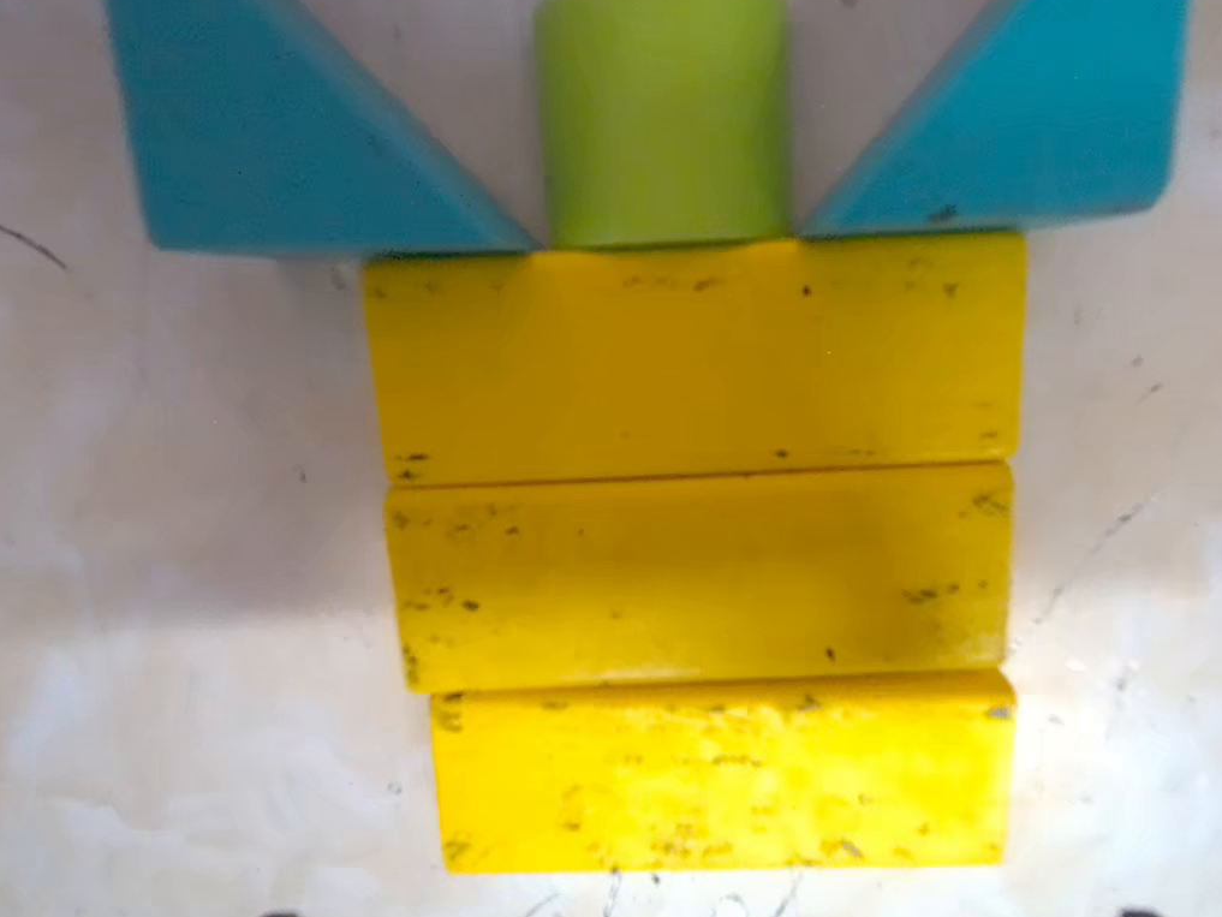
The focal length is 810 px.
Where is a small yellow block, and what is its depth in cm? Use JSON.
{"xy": [829, 769], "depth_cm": 12.7}
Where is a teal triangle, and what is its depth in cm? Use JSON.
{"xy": [285, 159], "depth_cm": 9.1}
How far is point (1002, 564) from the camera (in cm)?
11.9
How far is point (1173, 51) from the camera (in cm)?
9.0
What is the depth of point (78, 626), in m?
0.13
